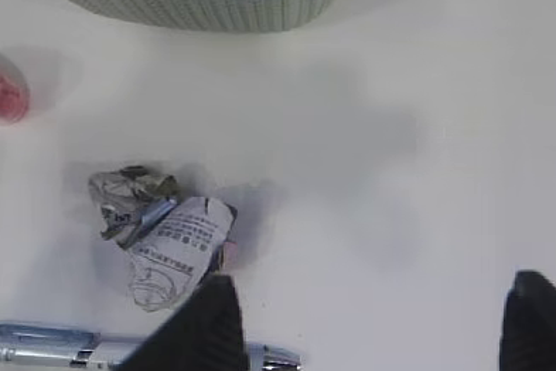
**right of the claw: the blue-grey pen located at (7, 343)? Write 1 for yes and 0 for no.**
0

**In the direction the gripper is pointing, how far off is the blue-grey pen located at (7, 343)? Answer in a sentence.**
To be level with the blue-grey pen located at (7, 343), the gripper must still advance 13.8 cm.

